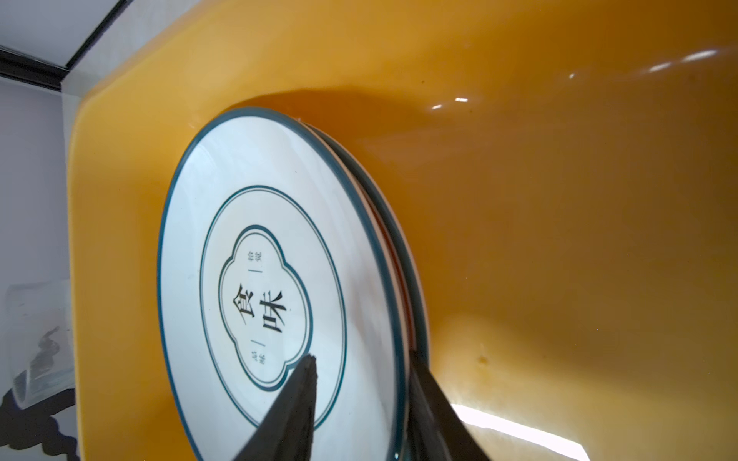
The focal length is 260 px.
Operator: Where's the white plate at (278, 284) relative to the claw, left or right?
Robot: Left.
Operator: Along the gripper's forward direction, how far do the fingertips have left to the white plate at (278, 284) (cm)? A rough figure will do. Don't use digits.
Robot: Five centimetres.
